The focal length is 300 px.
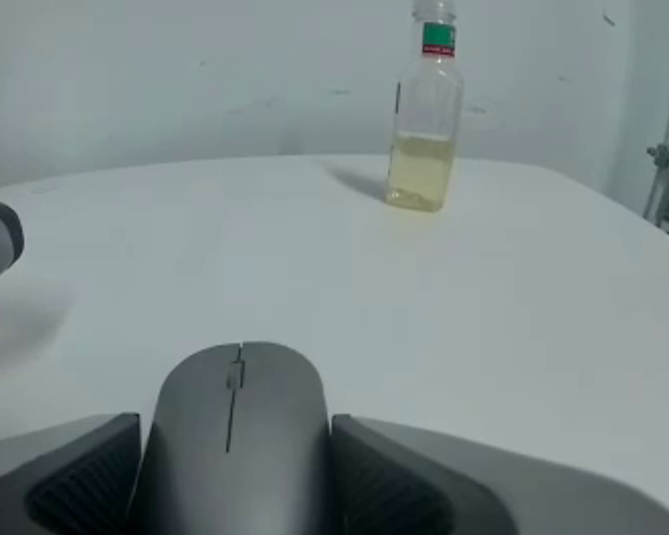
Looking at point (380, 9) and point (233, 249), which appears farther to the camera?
point (380, 9)

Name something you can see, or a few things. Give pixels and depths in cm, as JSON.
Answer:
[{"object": "dark grey computer mouse", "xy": [235, 493], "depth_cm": 6.6}]

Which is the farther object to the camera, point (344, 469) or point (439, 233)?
point (439, 233)

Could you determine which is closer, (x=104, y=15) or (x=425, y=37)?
(x=425, y=37)

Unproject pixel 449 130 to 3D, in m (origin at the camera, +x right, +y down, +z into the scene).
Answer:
(0.111, -0.124, 0.280)

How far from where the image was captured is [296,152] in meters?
0.646

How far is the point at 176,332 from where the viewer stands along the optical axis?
0.475ft

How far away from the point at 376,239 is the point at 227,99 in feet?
1.570

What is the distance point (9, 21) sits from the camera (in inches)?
10.52

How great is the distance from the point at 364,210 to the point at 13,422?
319mm

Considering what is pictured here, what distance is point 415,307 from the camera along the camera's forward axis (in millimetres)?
191

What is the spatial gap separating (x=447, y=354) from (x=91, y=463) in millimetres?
160

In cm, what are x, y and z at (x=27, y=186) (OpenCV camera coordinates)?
(-52.6, -15.4, 34.8)

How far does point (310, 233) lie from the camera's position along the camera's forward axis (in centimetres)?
26.2

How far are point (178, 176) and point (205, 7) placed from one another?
365 mm

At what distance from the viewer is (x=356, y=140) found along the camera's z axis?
2.232 ft

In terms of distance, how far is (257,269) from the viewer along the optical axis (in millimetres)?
206

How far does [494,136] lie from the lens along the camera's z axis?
0.803 metres
